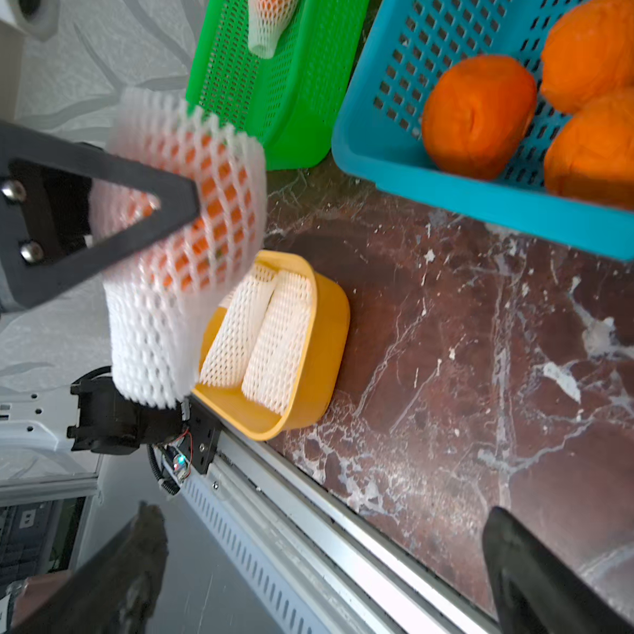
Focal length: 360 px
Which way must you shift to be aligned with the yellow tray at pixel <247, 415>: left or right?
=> Easy: left.
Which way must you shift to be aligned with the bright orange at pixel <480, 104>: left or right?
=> Easy: right.
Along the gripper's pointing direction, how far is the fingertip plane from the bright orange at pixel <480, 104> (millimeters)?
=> It's 197 millimeters.
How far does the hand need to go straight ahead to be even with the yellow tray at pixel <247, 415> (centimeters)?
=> About 21.9 centimeters along the axis.
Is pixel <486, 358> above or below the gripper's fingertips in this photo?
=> Pixel <486, 358> appears above the gripper's fingertips in the photo.
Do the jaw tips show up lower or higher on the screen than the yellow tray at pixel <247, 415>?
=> The jaw tips are lower in the image.
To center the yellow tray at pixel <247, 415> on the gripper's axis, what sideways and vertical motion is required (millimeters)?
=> Move the gripper 74 millimeters to the left and 159 millimeters down.
